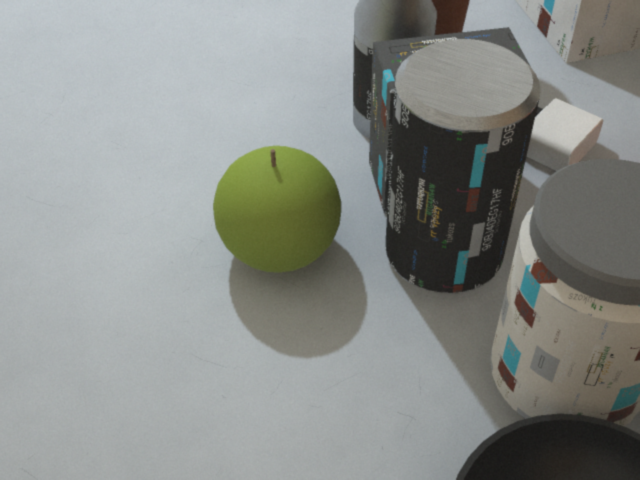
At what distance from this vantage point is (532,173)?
0.509 metres

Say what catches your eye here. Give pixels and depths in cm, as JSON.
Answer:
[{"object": "charger", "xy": [562, 134], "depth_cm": 50.1}]

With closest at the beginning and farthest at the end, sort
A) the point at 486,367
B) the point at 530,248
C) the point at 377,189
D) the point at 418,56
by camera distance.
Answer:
the point at 530,248
the point at 418,56
the point at 486,367
the point at 377,189

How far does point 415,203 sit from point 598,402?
0.123 m

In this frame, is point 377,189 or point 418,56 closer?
point 418,56

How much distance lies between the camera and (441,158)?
0.373 meters

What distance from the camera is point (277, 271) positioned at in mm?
441

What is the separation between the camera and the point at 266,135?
1.762 feet

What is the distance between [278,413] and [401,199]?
12.1 cm

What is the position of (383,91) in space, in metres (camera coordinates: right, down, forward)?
(0.034, -0.079, 0.440)

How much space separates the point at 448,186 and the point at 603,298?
0.319 feet

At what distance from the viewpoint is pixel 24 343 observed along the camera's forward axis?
0.431 meters

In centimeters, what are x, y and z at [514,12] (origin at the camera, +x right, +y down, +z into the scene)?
(14.7, -17.2, 62.6)

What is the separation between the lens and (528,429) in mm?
359

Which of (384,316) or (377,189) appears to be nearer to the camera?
(384,316)

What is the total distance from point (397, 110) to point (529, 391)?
0.141 meters

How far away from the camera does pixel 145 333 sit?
43.4 centimetres

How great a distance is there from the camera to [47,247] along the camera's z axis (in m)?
0.475
